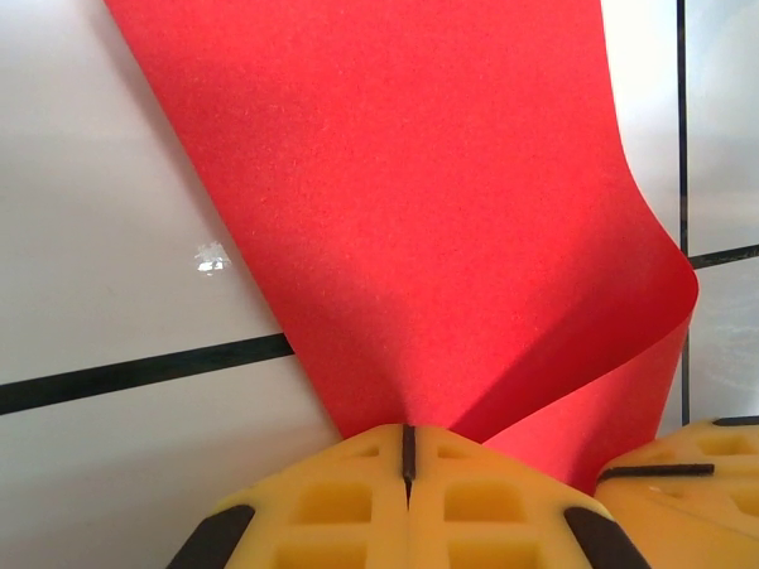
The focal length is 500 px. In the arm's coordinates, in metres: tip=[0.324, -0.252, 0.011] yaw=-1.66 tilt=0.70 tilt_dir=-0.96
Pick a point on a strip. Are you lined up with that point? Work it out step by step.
Strip: at (23, 395)
Spot straight below the gripper: (401, 446)
Error right in the image ≈ -0.059 m
Error up in the image ≈ 0.019 m
Image right, in the arm's axes = (cos(yaw), sin(yaw)) = (cos(-1.66), sin(-1.66)) = (-0.089, -0.996)
Image up, in the arm's axes = (-sin(yaw), cos(yaw)) = (0.996, -0.089)
Move = error right × image right + error up × image up = -0.059 × (-0.089, -0.996) + 0.019 × (0.996, -0.089) = (0.024, 0.057) m
Target = tip + move = (0.324, -0.252) + (0.024, 0.057) = (0.348, -0.195) m
Length of the move = √(0.024² + 0.057²) = 0.062 m
Lined up (within 0.02 m)? 0.062 ≥ 0.02, so no
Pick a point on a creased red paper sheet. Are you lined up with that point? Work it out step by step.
Creased red paper sheet: at (397, 130)
Spot straight below the gripper: (401, 446)
Error right in the image ≈ -0.003 m
Error up in the image ≈ 0.059 m
Image right, in the arm's axes = (cos(yaw), sin(yaw)) = (cos(-1.66), sin(-1.66)) = (-0.089, -0.996)
Image up, in the arm's axes = (-sin(yaw), cos(yaw)) = (0.996, -0.089)
Move = error right × image right + error up × image up = -0.003 × (-0.089, -0.996) + 0.059 × (0.996, -0.089) = (0.059, -0.002) m
Target = tip + move = (0.324, -0.252) + (0.059, -0.002) = (0.383, -0.254) m
Length of the move = √(0.059² + (-0.002)²) = 0.059 m
Lined up (within 0.02 m)? 0.059 ≥ 0.02, so no
